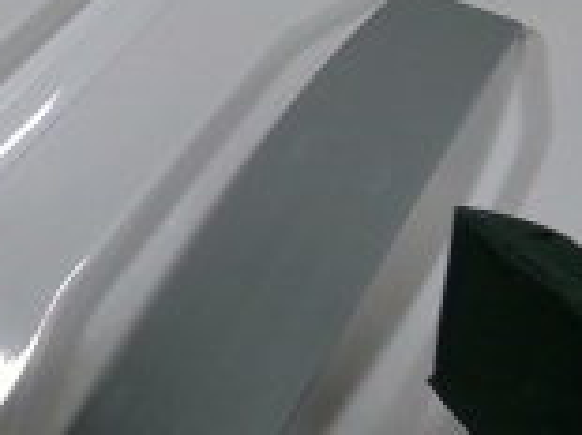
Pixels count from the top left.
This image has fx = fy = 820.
Report the depth value at the spot at pixel column 253, row 200. Give it in inches. Number only.
6.7
Which of these is closer to the viewer: the spot at pixel column 426, row 410 or the spot at pixel column 144, row 5?
spot at pixel column 426, row 410
How much distance separates the camera from the handle at column 298, row 283, in inches? Number only.
6.3
How far is the handle at column 298, row 283 from the spot at pixel column 16, row 275, in inches? Number only.
2.8
I need to know: is the spot at pixel column 16, row 275 nearer the camera than the spot at pixel column 309, row 275 is?
no
From the spot at pixel column 572, row 155, how far is the spot at pixel column 219, row 275, in inches? Number only.
4.6
